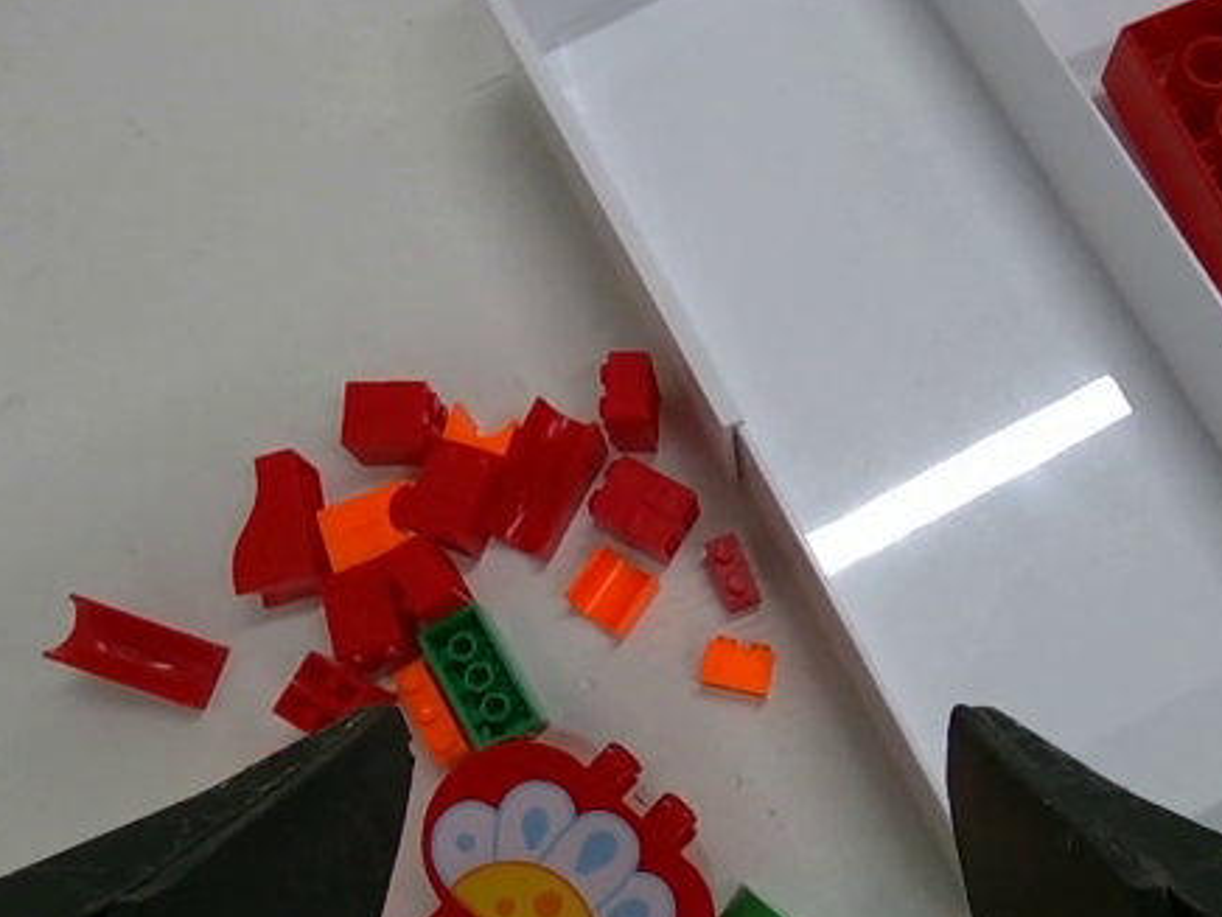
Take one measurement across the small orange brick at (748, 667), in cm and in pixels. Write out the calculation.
Physical size ~ 1.6 cm
Edges: (705, 657), (773, 674)
Size in the image = sqrt((773 - 705)**2 + (674 - 657)**2) = 70 px
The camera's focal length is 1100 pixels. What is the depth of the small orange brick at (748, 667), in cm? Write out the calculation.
Depth = focal length * physical size / size in the image = 1100 * 1.6 / 70 = 25.1 cm
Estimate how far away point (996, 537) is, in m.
0.252
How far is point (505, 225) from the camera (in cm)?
28.0
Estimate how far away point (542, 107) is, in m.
0.247
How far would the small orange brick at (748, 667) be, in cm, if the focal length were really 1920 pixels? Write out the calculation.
Depth = focal length * physical size / size in the image = 1920 * 1.6 / 70 = 43.9 cm
